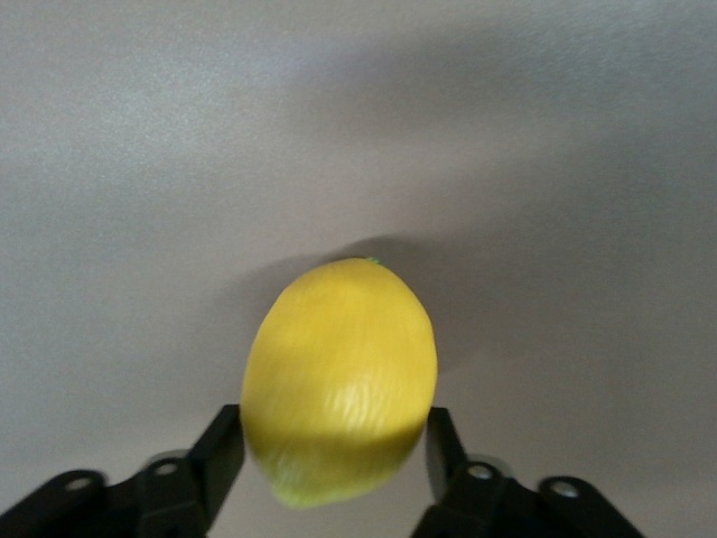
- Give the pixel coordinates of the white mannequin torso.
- This photo doesn't show any white mannequin torso.
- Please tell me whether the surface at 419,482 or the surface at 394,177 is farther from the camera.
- The surface at 419,482
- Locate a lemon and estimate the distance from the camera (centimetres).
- 340,376, 12.7 cm
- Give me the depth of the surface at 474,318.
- Roughly 18.6 cm
